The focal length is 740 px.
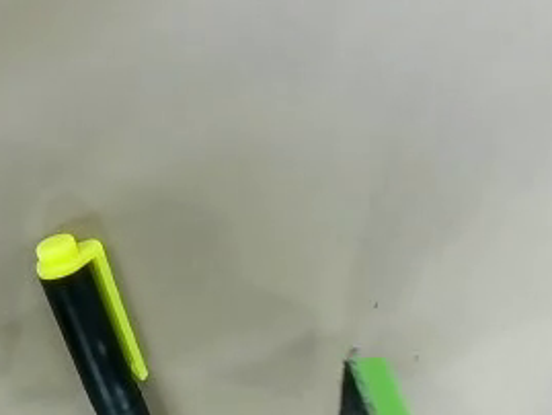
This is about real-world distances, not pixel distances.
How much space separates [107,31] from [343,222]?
62mm

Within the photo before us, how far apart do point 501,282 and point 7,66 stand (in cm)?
11.8

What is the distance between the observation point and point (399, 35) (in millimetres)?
144

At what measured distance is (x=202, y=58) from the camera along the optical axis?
0.456 feet

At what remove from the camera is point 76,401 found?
163mm

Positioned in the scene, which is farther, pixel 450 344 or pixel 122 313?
pixel 450 344

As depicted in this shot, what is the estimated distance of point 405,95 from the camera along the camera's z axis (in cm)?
14.8

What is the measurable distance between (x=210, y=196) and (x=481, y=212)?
0.197ft

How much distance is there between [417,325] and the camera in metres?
0.168

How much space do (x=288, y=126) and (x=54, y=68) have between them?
0.047 meters

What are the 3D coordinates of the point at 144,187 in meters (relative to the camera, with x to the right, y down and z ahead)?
(-0.026, -0.004, 0.147)

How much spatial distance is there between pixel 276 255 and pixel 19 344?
59 millimetres

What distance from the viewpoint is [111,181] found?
145mm

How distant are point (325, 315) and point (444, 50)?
0.203 feet

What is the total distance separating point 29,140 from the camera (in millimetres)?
139

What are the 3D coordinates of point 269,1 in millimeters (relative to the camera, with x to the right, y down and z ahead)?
(0, -39, 137)

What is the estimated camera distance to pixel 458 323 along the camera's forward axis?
170 mm

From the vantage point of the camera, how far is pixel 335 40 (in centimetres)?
14.2

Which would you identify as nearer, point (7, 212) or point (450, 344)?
point (7, 212)

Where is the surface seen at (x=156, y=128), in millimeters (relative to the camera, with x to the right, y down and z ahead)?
(-23, -15, 143)
